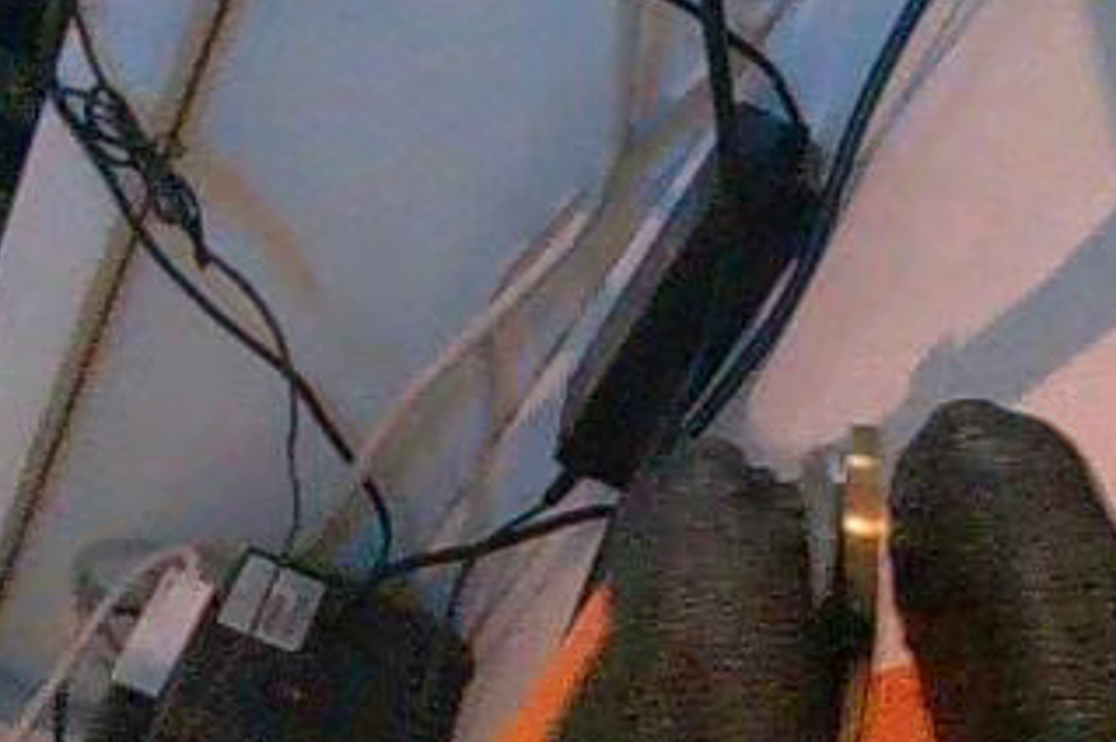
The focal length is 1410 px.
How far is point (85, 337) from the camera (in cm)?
52.8
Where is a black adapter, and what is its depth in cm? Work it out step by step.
Pixel: (729, 239)
Edges: (584, 477), (797, 127)
Span in pixels = √((797 - 584)² + (477 - 127)²) = 410 px
Physical span ≈ 13.5 cm
Depth = focal length × physical span / span in pixels = 1410 × 13.5 / 410 = 46.4 cm
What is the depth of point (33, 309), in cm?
51.0
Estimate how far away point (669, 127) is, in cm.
45.4
